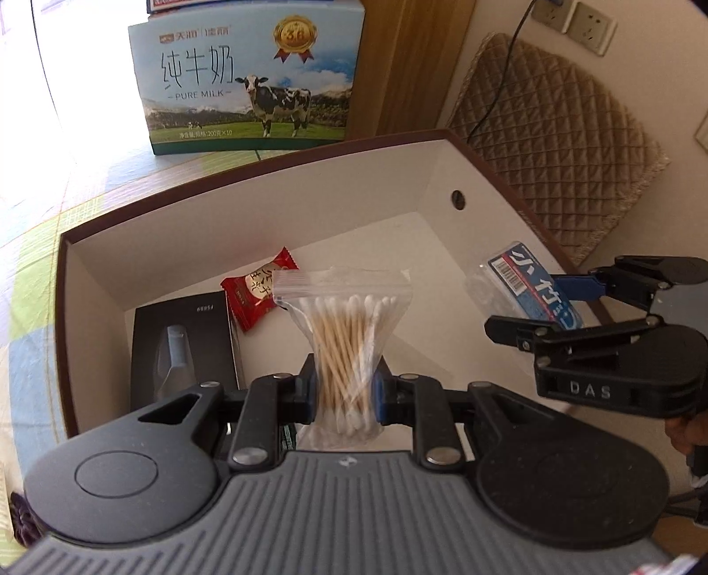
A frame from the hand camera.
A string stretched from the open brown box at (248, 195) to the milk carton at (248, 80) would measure 0.20m.
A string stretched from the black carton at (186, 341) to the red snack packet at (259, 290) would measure 0.08m.
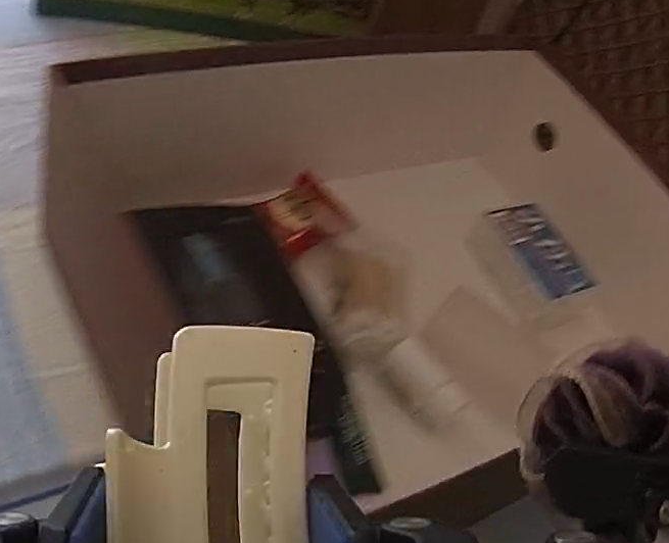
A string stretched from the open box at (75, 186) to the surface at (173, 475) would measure 0.22m.
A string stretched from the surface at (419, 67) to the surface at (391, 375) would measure 0.19m.
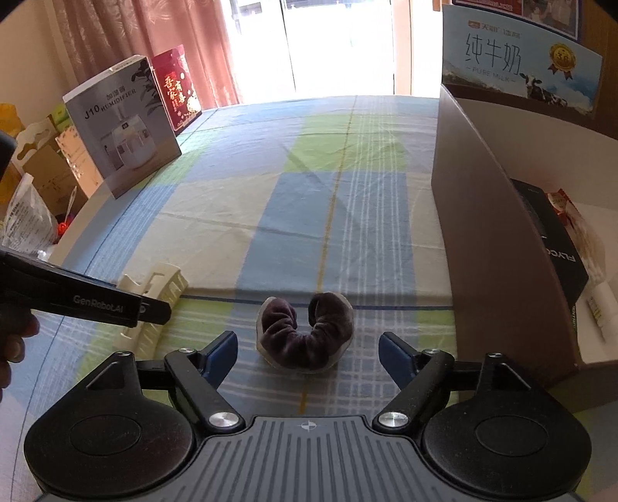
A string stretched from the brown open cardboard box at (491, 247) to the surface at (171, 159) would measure 0.45m.
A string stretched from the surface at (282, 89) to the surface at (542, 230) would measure 1.58m.
